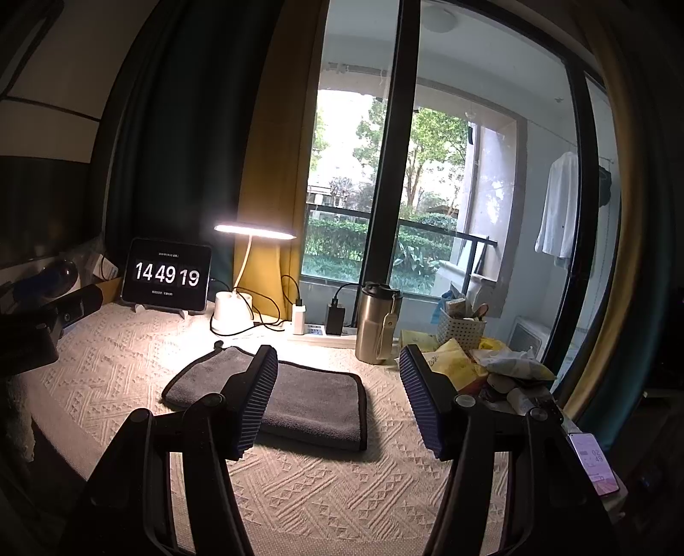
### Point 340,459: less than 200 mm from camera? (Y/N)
N.

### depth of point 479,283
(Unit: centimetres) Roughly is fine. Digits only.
214

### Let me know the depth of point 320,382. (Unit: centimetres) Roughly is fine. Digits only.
44

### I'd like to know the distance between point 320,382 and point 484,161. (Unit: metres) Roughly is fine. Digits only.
2.46

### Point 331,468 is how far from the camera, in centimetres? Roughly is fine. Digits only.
26

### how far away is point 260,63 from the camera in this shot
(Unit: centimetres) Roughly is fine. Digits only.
48

